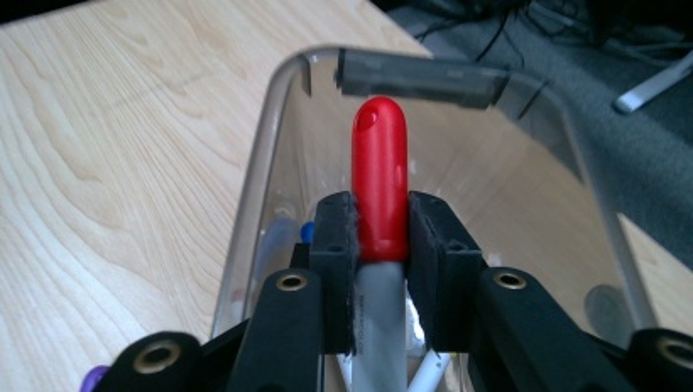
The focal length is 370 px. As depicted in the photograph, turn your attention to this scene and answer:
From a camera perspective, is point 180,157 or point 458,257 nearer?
point 458,257

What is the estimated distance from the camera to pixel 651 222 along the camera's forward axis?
1.097 m

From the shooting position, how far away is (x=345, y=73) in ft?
0.679

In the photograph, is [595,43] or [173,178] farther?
[595,43]

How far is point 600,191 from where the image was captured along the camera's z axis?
0.542ft

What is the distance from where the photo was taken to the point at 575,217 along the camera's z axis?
179 mm

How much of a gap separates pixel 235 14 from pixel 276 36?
0.057 m

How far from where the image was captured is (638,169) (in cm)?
119.3

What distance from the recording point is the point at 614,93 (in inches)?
53.83

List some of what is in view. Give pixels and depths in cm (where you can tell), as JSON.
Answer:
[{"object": "red-capped marker", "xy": [379, 185], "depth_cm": 10.0}, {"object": "clear plastic bin", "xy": [271, 146]}]

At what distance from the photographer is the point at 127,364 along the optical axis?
5.3 centimetres

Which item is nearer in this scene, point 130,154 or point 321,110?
point 321,110

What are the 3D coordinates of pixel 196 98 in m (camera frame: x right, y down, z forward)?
(-0.139, -0.090, 0.341)

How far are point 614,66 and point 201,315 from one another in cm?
177.5

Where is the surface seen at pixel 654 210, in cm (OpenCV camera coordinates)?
(95.3, 4.4, 111.9)

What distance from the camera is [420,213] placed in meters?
0.091

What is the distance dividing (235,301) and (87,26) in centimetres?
39.5
